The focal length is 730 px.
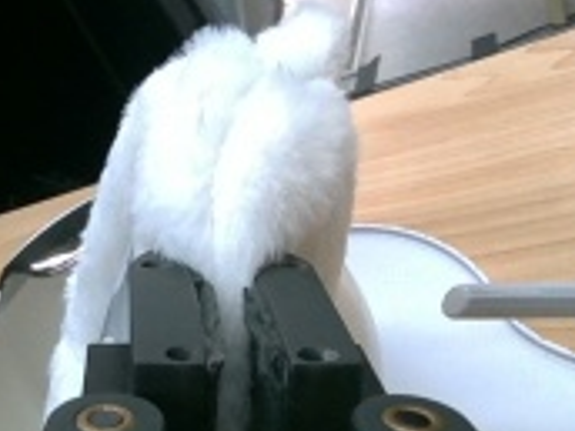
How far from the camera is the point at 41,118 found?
4.393 ft

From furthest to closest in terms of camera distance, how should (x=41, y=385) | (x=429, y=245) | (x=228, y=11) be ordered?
1. (x=228, y=11)
2. (x=429, y=245)
3. (x=41, y=385)

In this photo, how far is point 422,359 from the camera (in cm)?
26.5

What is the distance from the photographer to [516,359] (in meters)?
0.250

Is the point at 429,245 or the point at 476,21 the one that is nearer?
the point at 429,245

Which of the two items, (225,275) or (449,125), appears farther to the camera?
(449,125)

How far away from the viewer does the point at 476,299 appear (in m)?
0.149

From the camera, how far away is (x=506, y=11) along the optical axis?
1.656m

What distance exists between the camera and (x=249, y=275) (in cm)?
9.7

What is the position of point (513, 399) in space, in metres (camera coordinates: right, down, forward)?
(0.069, 0.058, 0.239)

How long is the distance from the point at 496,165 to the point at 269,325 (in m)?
0.270

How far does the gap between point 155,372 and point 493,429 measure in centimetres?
18.1

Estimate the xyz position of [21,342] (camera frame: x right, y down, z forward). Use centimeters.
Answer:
(-9.4, 4.5, 24.4)

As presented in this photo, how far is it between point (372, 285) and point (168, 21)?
1179 millimetres

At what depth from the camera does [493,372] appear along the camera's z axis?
250 mm

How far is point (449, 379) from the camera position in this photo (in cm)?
25.4

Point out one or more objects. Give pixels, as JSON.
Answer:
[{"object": "plush", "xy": [235, 131]}]

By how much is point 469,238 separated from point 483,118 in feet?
0.254
